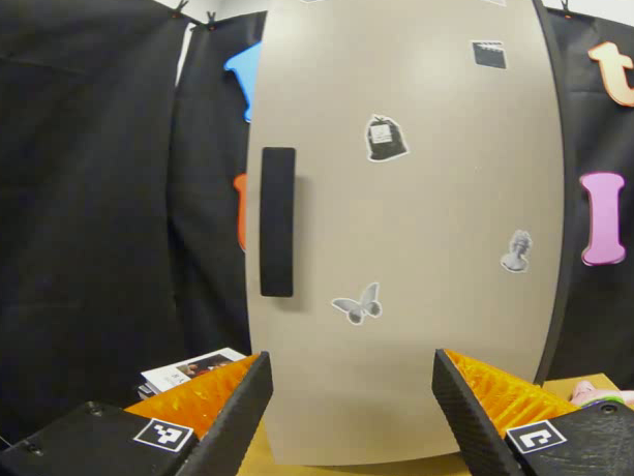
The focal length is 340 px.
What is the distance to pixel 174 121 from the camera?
1008mm

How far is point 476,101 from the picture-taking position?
10.46 inches

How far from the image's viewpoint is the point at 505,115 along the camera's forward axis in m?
0.267

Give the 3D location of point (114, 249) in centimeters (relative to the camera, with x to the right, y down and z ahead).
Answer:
(-61.6, 5.4, 86.7)

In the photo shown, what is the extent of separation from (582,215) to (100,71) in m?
1.486

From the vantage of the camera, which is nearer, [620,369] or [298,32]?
[298,32]

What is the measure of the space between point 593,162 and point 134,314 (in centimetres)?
145.4

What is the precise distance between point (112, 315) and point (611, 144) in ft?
5.192

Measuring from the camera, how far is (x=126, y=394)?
2.835 feet

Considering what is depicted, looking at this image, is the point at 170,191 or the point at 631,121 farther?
the point at 170,191

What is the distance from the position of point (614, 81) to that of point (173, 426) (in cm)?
120.4

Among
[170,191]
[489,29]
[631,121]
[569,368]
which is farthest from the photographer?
[170,191]

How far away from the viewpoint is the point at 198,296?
3.383 ft

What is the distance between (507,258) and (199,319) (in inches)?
39.34

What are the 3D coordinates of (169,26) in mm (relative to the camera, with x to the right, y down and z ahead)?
(-579, -837, 879)

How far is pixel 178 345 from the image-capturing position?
1034 millimetres

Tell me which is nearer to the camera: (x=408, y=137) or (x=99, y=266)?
(x=408, y=137)

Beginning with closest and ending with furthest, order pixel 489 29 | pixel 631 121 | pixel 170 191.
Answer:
pixel 489 29 < pixel 631 121 < pixel 170 191

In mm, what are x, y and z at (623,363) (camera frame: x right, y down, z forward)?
(944, 505, 640)

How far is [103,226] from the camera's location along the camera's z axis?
2.751ft

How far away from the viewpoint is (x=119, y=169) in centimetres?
86.1

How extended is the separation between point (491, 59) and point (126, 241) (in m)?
1.026

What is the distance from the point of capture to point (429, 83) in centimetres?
26.4
